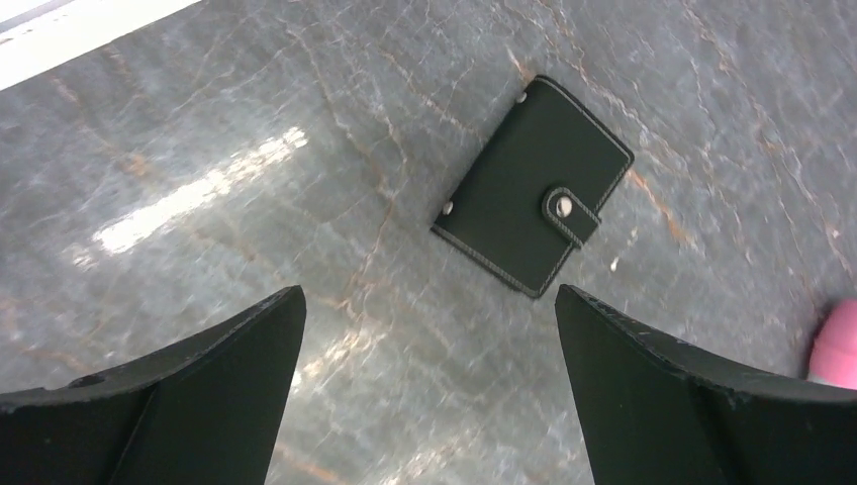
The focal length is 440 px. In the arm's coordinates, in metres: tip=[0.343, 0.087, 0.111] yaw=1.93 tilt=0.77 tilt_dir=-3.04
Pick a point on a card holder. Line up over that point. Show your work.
Card holder: pixel (515, 219)
Spot straight below the gripper: (387, 251)
Gap right in the picture ≈ 0.069 m
Gap up in the picture ≈ 0.018 m
Picture right, in the arm's axes = (cos(yaw), sin(yaw)) = (cos(1.93), sin(1.93)) = (-0.352, 0.936)
Picture up, in the arm's axes = (-sin(yaw), cos(yaw)) = (-0.936, -0.352)
Move = gap right × picture right + gap up × picture up = 0.069 × (-0.352, 0.936) + 0.018 × (-0.936, -0.352) = (-0.041, 0.058) m
New position = tip + move = (0.343, 0.087) + (-0.041, 0.058) = (0.302, 0.145) m
Length of the move = √((-0.041)² + 0.058²) = 0.071 m
Already lined up (within 0.02 m)? 0.071 ≥ 0.02, so no
